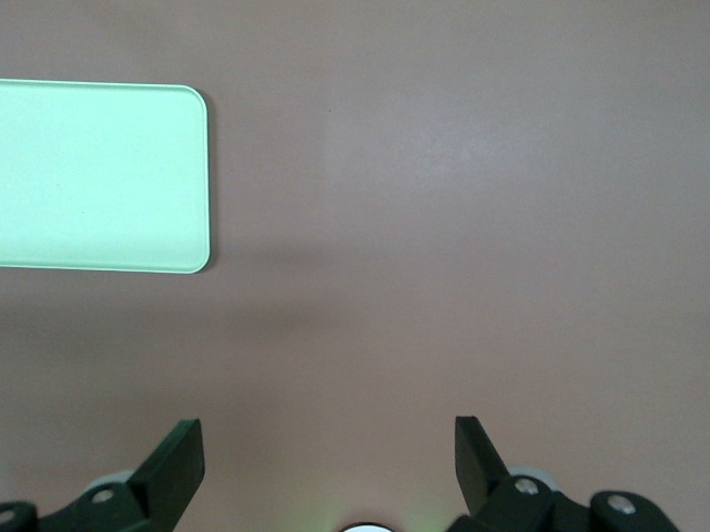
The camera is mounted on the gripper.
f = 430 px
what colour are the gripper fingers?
Black
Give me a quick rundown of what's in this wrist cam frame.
A mint green rectangular tray with rounded corners sits on a plain brownish-grey surface, cut off by the left edge. Two black gripper fingers reach in from the bottom, spread apart with nothing between them. A bit of something pale and curved shows at the bottom edge.
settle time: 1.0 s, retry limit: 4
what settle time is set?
1.0 s
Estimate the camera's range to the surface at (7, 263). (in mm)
642 millimetres.
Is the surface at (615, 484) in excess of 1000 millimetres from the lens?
Nope.
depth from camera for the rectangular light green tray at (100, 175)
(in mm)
618 millimetres.
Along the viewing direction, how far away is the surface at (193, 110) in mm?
600 millimetres.
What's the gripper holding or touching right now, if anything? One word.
Nothing
